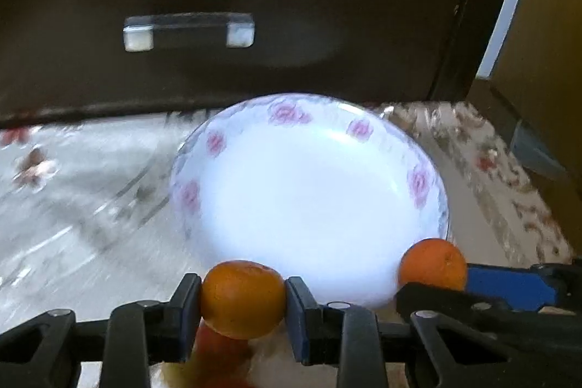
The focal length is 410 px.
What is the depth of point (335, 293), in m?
0.228
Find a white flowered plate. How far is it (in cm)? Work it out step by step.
Position in the image: (307, 186)
Edge pixels: (178, 153), (443, 237)
Span in pixels = √((443 − 178)² + (237 − 153)²) = 278 px
True span ≈ 17.8 cm
Distance from the camera = focal length × true span ÷ span in pixels = 410 × 17.8 ÷ 278 = 26.3 cm
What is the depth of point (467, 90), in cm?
34.9
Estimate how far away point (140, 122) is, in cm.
31.9
